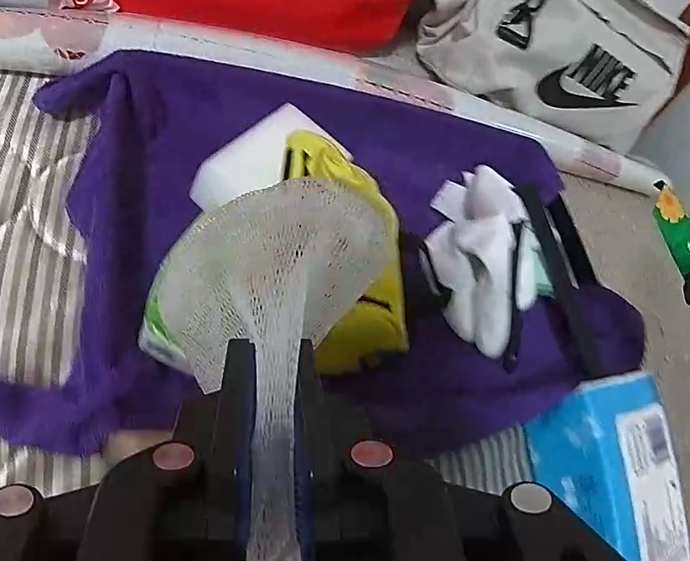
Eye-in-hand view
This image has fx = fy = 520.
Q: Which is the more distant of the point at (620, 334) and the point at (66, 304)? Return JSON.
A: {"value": "point at (620, 334)"}
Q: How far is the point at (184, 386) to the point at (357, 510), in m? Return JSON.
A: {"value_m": 0.137}
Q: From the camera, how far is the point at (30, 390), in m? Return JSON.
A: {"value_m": 0.172}
